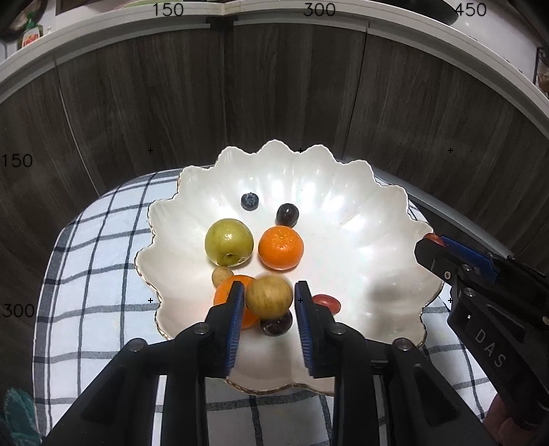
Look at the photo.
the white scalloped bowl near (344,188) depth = 28.0 centimeters
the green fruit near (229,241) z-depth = 19.8 centimeters
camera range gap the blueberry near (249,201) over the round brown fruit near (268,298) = 16.5 centimeters
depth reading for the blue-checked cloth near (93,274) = 19.9 centimeters
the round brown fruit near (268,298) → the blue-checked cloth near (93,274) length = 24.0 centimeters
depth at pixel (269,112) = 55.0 centimeters
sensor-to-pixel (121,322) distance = 17.0 centimeters
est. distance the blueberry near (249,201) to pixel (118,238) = 18.7 centimeters
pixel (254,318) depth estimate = 16.8 centimeters
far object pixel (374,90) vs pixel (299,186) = pixel (374,90)
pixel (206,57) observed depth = 44.9 centimeters
